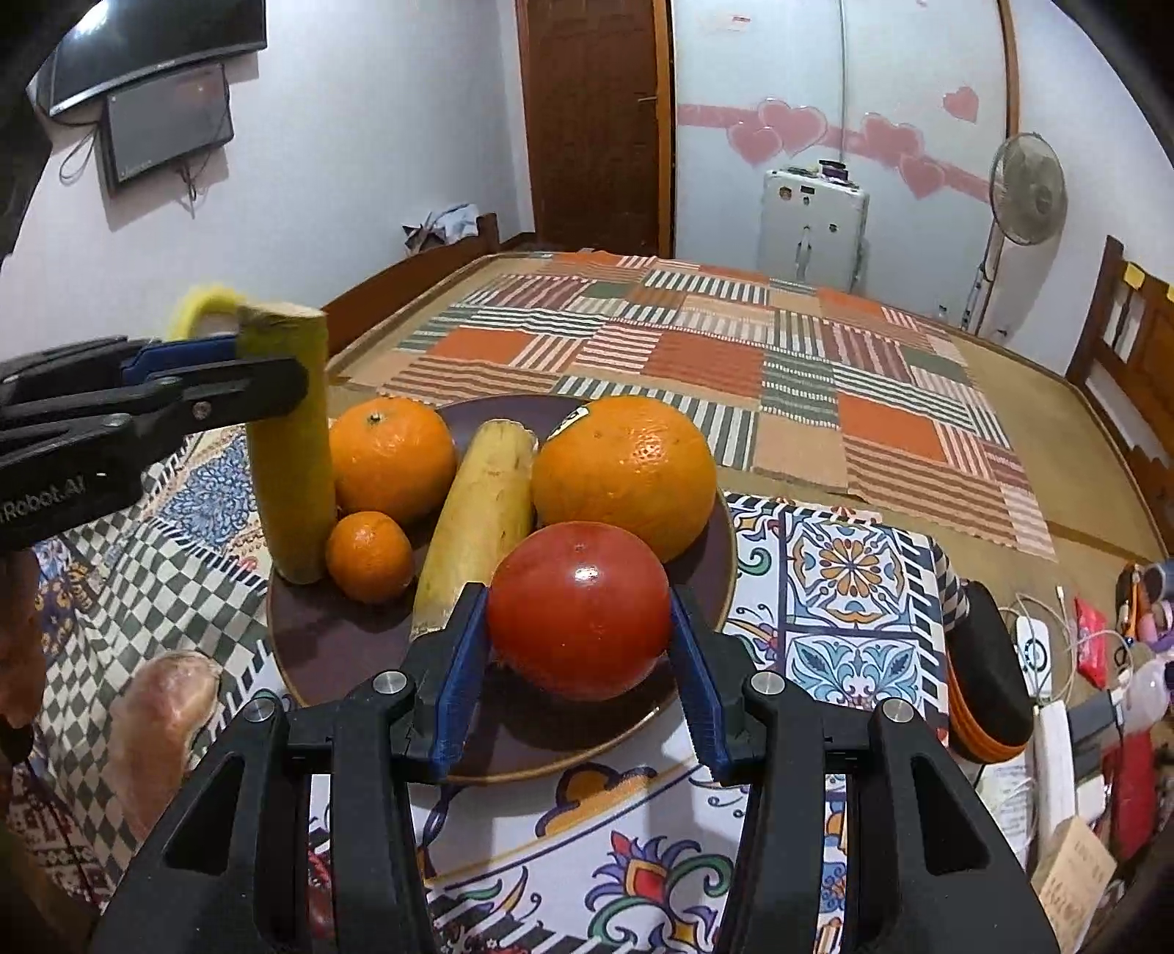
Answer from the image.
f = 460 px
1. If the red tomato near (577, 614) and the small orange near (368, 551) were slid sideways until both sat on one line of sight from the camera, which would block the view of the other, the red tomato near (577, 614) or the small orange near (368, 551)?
the red tomato
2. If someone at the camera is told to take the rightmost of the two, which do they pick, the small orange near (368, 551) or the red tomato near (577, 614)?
the red tomato
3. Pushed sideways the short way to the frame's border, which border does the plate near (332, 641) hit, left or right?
left
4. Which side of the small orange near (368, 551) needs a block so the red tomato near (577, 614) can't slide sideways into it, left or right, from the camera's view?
right
